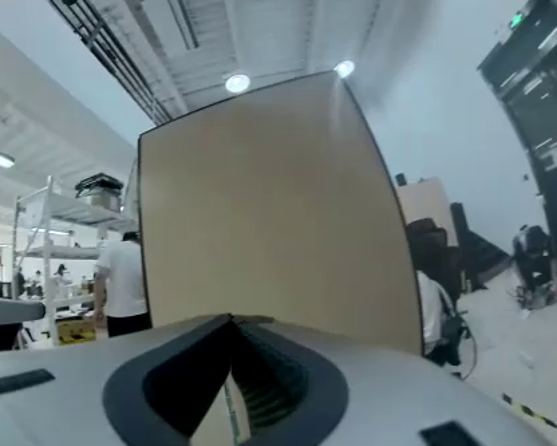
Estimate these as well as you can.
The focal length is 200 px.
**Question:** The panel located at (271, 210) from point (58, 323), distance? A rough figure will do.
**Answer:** Around 67 inches

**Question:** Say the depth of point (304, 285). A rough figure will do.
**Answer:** Around 23 inches

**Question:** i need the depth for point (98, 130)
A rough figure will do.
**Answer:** Around 49 inches

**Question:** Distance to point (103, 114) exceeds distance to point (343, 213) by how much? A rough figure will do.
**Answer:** Around 24 inches

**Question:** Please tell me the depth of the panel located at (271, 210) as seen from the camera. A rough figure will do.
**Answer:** Around 24 inches

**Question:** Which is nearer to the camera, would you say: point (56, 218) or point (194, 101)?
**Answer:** Point (56, 218)

